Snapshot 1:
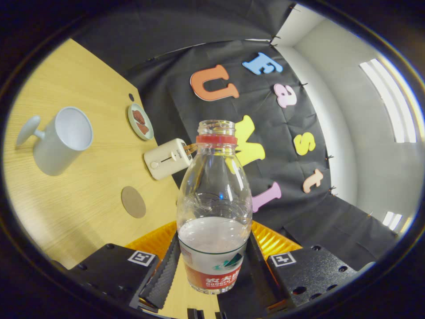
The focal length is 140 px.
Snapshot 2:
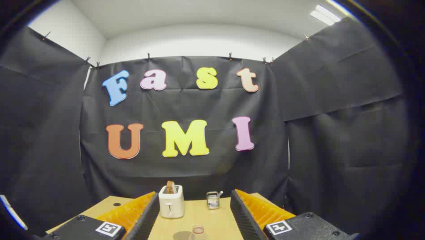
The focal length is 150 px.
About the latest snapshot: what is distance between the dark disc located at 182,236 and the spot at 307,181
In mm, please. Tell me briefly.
Around 1054 mm, point to point.

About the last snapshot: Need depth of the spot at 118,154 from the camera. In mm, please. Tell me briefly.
It's about 930 mm away.

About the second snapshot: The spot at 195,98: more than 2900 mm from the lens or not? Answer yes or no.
No.

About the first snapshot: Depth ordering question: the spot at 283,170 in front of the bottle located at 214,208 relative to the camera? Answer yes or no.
No.

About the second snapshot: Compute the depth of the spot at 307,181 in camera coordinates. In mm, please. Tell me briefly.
It's roughly 922 mm from the lens.

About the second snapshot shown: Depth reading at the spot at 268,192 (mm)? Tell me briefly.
I'd say 1062 mm.

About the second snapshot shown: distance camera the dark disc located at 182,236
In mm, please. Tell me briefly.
Estimated at 419 mm.

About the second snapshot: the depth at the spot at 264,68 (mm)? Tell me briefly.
Maybe 1455 mm.

